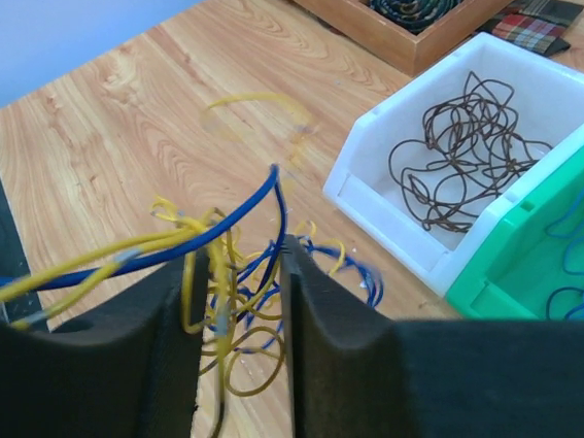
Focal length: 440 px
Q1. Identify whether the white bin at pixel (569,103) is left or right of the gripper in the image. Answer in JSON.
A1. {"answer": "right"}

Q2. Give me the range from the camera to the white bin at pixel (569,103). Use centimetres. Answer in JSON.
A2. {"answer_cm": 32.1}

